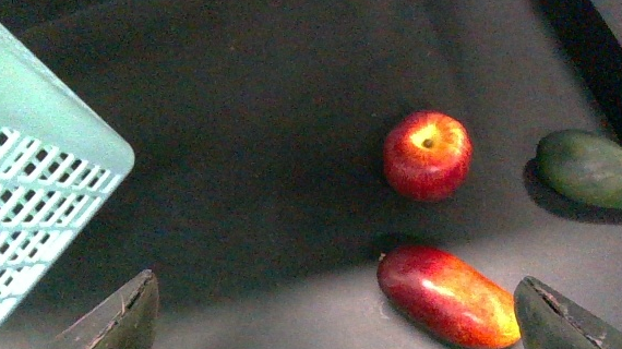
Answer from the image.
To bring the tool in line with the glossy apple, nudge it right.
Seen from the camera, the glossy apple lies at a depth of 38.0 centimetres.
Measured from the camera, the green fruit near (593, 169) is 35.9 centimetres away.
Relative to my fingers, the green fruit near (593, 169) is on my right.
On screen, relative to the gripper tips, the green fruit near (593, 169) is higher.
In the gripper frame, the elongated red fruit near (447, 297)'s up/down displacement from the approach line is 17.3 centimetres down.
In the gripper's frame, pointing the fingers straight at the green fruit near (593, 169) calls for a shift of 23.5 centimetres right and 9.4 centimetres down.
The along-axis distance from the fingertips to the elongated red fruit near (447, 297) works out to 17.9 centimetres.
